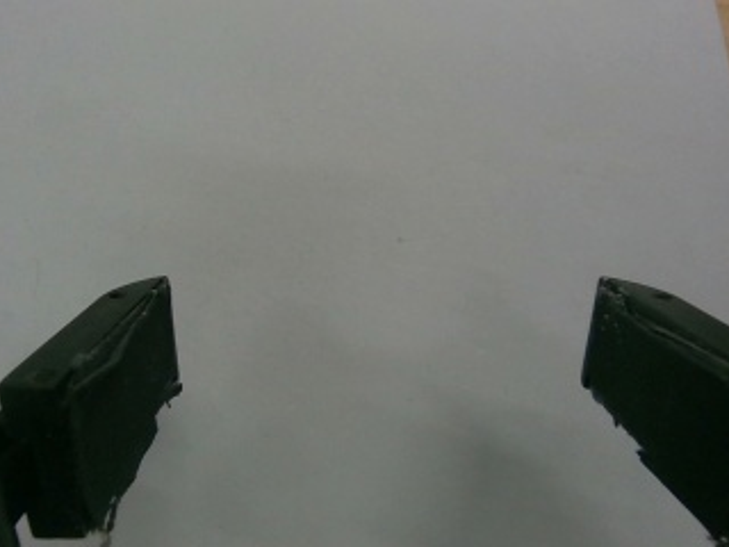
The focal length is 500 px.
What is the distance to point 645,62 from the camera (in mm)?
216

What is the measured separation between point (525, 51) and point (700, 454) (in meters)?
0.183

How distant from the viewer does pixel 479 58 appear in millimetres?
204

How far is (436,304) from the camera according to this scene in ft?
0.476

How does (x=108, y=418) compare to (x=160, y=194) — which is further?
(x=160, y=194)

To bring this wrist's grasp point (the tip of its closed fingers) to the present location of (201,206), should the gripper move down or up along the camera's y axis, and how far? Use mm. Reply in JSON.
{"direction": "up", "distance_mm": 27}

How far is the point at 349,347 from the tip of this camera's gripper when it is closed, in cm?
2.7

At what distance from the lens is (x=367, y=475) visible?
0.120m

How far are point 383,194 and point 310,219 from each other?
2.6 cm

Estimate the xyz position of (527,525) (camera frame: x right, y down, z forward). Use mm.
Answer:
(39, 60, 120)

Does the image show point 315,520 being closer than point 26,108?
Yes

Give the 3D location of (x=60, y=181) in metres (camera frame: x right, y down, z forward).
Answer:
(-0.095, -0.029, 0.149)

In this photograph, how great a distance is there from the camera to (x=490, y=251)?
157 mm

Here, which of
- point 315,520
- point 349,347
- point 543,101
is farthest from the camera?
point 543,101

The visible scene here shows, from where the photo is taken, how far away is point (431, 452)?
0.409 feet

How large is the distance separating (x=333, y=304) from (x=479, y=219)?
57mm

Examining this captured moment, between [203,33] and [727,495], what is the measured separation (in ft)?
0.688

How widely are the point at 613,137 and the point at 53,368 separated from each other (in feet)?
0.638

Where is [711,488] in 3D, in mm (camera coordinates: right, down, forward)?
(46, 29, 69)

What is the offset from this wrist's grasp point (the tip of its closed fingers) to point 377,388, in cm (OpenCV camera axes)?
(0.1, 2.4, 1.8)

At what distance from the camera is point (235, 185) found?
0.157m

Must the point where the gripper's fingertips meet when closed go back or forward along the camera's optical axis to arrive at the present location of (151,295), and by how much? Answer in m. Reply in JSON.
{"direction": "back", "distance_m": 0.030}

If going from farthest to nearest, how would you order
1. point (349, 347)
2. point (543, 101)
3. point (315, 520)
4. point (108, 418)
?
point (543, 101) → point (349, 347) → point (315, 520) → point (108, 418)

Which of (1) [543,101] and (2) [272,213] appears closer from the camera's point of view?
(2) [272,213]

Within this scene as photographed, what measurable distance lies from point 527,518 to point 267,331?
0.261ft

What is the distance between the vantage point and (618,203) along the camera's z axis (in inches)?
6.79

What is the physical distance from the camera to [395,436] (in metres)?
0.125
